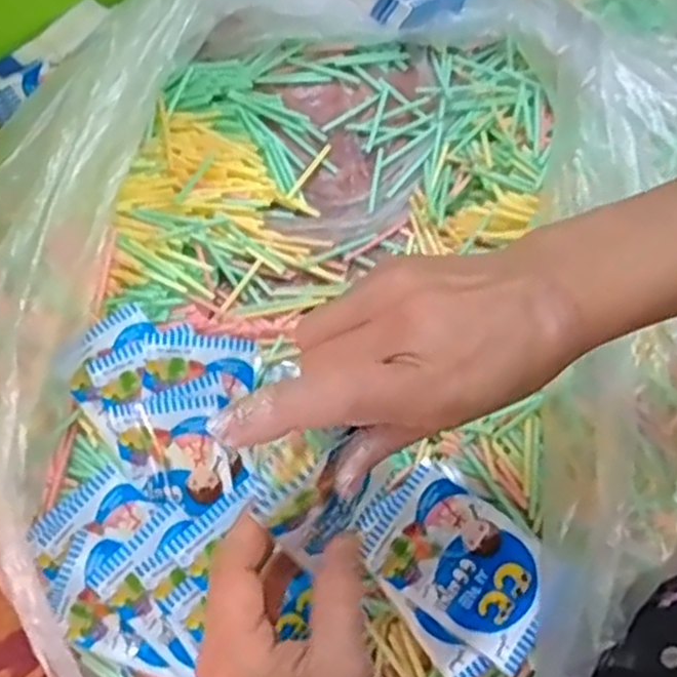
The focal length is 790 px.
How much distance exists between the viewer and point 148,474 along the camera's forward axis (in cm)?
45.9

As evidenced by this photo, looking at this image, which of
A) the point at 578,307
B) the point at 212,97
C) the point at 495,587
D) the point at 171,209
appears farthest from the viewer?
the point at 212,97

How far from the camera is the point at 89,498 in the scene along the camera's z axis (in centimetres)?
47.3

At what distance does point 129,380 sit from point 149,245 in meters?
0.100

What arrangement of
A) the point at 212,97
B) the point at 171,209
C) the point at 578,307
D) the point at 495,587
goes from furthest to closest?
1. the point at 212,97
2. the point at 171,209
3. the point at 495,587
4. the point at 578,307

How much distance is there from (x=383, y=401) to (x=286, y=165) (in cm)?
35.4

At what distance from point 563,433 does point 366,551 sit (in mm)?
132

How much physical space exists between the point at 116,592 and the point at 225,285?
21.3 centimetres

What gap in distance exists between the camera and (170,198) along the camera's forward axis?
1.760 ft

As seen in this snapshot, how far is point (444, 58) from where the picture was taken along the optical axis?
0.609 metres

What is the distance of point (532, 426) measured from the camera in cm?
46.3

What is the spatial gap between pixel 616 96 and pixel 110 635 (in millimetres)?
448

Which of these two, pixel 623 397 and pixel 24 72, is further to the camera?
pixel 24 72

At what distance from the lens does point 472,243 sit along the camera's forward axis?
21.57 inches

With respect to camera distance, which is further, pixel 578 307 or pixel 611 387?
pixel 611 387

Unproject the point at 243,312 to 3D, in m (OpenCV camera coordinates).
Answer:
(-0.065, -0.018, 0.540)

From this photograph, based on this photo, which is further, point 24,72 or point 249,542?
point 24,72

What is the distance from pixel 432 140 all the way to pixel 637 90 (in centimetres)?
14.1

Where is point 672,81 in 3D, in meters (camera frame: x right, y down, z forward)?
(0.218, -0.167, 0.523)

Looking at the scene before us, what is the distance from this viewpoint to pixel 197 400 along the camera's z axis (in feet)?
1.465

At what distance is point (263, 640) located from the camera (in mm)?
303

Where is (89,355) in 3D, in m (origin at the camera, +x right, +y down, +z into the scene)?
(-0.150, 0.010, 0.474)

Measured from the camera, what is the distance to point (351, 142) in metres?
0.594
